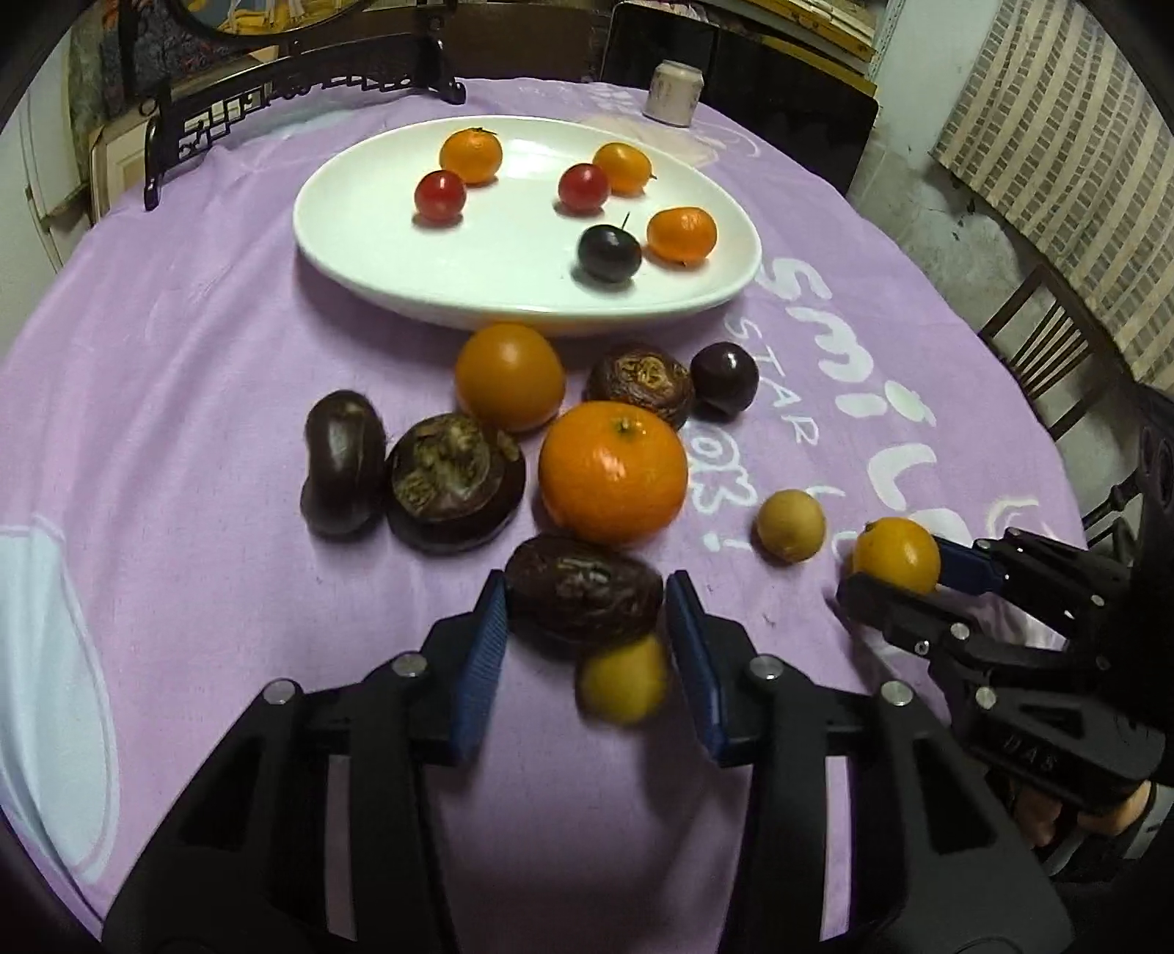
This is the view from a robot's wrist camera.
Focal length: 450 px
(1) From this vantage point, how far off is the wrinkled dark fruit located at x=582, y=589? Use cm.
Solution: approximately 10.1 cm
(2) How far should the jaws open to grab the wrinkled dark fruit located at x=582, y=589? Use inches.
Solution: approximately 1.0 in
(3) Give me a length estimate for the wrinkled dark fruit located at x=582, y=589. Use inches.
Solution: approximately 1.5 in
